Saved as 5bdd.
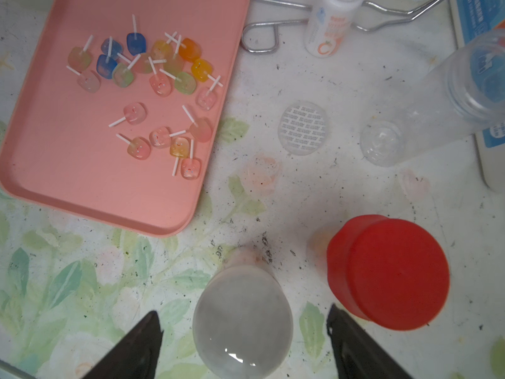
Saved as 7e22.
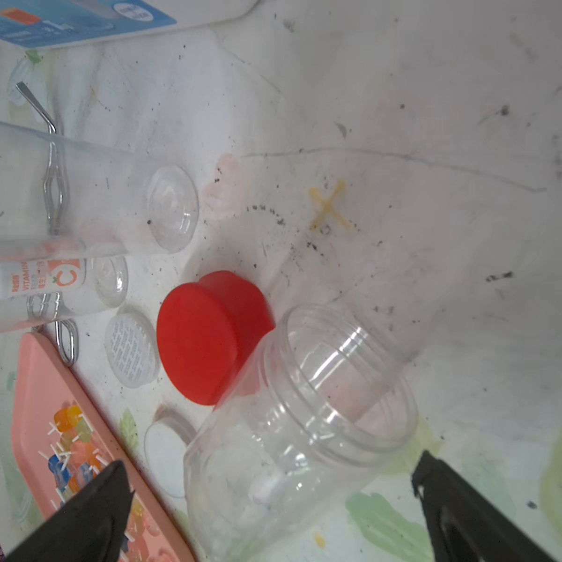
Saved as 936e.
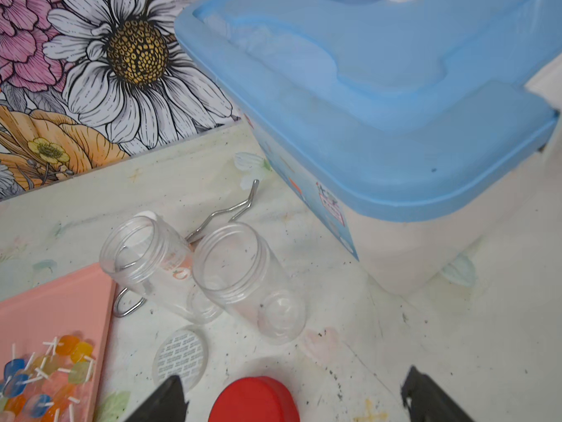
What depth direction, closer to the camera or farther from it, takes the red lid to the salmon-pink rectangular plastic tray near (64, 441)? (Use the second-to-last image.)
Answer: Farther
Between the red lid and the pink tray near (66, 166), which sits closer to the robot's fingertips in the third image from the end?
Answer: The red lid
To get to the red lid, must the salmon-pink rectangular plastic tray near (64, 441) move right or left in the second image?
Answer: Right
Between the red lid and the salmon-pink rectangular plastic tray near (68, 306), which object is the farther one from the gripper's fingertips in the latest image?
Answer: The salmon-pink rectangular plastic tray
